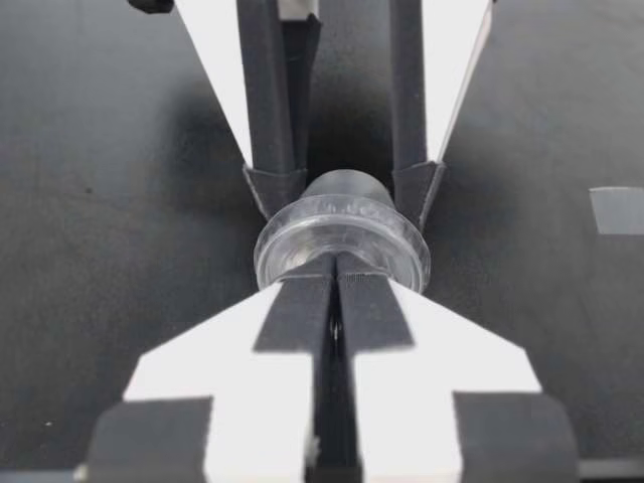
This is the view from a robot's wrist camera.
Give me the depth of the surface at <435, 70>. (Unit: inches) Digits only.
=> 5.5
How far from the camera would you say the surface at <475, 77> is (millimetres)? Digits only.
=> 229
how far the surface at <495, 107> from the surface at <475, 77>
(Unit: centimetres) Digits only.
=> 1.4
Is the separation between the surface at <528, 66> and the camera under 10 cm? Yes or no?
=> no
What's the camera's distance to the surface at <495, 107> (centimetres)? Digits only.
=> 22.2
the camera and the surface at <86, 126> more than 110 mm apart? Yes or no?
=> yes
